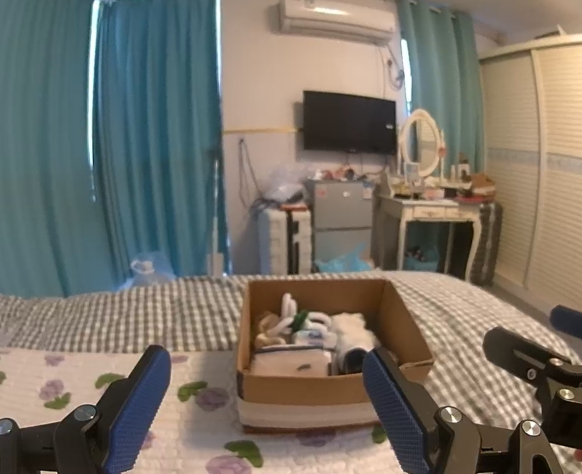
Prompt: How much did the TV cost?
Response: The photo can't tell me what the TV cost.

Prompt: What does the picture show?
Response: A bedroom with an open box of assorted items on a bed, blue-green curtains, a wall-mounted TV and a dressing table with an oval mirror, with black gripper parts at the photo's edge.

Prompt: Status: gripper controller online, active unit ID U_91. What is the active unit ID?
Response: The active unit ID is U_91.

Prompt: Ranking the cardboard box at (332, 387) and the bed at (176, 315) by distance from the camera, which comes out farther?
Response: That would be the bed.

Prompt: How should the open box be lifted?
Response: Support it from below, keeping it level.

